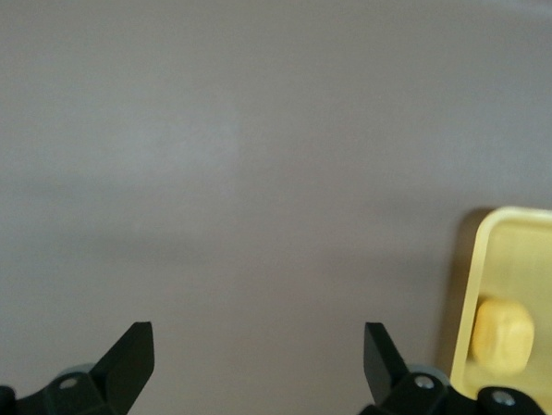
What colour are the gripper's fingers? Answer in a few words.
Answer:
Black
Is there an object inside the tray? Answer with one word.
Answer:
Yes
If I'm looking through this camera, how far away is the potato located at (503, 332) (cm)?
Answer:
42.4 cm.
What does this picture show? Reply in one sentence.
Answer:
A robot gripper's two dark fingers reach over a plain grey surface, with a tray holding a rounded object at the right edge.
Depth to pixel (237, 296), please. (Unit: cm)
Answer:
50.2 cm.
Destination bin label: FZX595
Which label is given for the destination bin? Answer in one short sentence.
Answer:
The destination bin label is FZX595.
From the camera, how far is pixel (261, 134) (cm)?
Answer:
47.5 cm.
